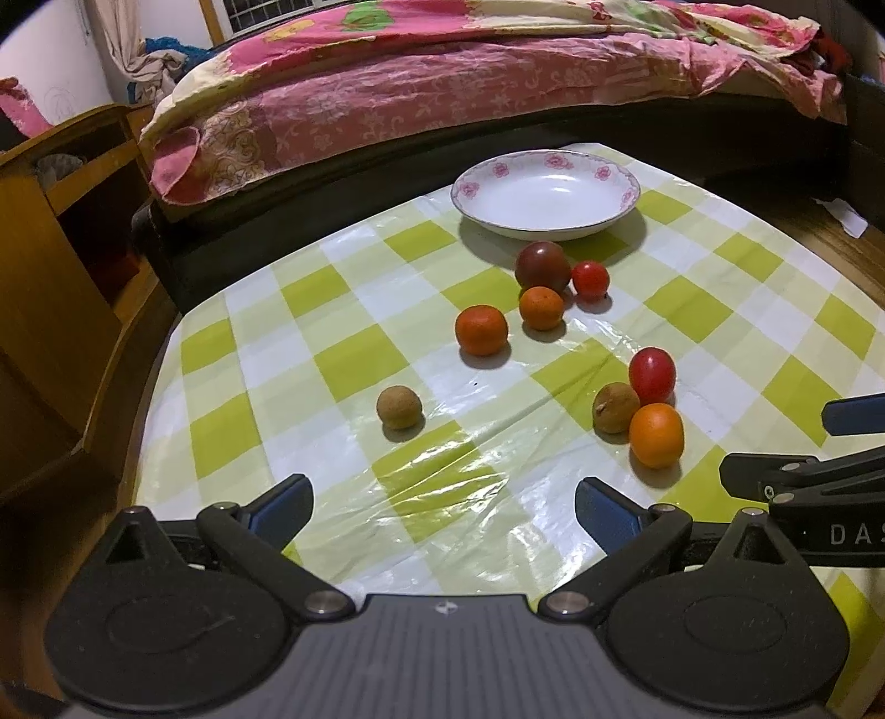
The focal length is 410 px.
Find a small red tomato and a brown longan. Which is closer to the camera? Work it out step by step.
Small red tomato: at (591, 280), depth: about 27.6 cm
Brown longan: at (399, 407), depth: about 23.2 cm
Compare the depths: 23.2 < 27.6
Closer: brown longan
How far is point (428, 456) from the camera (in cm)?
22.7
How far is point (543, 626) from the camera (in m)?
0.054
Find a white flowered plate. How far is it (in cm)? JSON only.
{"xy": [545, 194], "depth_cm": 39.0}
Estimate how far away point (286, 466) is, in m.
0.236
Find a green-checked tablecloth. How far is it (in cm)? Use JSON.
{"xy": [343, 365], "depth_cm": 28.7}
